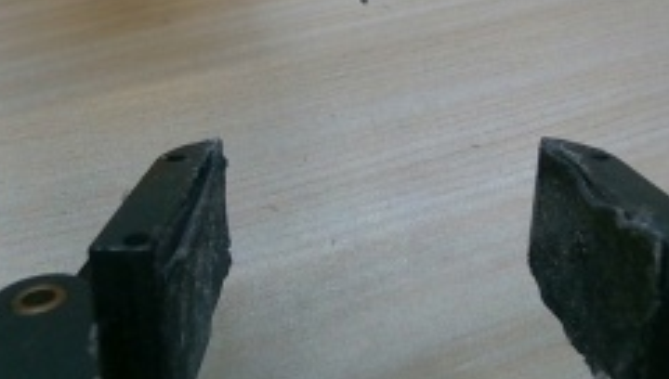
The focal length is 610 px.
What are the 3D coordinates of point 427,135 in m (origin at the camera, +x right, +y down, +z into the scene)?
(0.025, -0.015, 0.160)

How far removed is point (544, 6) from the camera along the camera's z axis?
0.608ft

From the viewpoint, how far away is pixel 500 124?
16.4cm

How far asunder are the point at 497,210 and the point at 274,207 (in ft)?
0.183

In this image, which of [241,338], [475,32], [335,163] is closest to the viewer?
[241,338]

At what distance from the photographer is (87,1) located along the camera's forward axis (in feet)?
0.534

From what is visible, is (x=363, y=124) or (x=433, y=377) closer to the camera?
(x=433, y=377)

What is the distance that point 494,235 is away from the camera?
0.492ft

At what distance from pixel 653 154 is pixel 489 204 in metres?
0.053

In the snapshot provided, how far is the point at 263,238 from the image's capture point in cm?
14.2

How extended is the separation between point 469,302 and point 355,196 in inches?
1.43

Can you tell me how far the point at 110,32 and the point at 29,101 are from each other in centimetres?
2.8

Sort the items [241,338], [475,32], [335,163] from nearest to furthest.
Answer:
[241,338] < [335,163] < [475,32]

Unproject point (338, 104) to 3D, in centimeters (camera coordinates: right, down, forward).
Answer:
(0.1, -2.3, 16.0)

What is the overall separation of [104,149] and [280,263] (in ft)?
0.167

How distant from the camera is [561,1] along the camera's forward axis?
18.7 cm

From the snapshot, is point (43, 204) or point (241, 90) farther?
point (241, 90)

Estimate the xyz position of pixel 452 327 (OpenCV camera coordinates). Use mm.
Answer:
(27, 31, 139)

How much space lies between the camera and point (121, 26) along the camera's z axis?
16.1cm

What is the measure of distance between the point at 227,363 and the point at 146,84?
7.3 cm

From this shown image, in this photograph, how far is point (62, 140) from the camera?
14.5 centimetres

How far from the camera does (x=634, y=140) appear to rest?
168 millimetres
